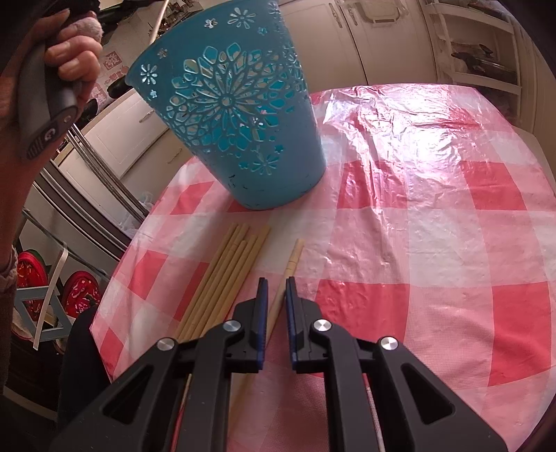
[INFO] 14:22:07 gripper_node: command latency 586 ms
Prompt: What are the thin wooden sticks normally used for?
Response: picking up food

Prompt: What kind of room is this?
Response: It looks like a kitchen with white cabinets.

Prompt: Which object lies further away from the lens, point <127, 316> or the checked tablecloth at <417, 243>?
Response: point <127, 316>

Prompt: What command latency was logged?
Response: The logged command latency was 586 ms.

Prompt: The lone chopstick at <294, 259> is how far from the camera? Use cm.
Response: 14.3 cm

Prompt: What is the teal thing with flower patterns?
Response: a decorated holder

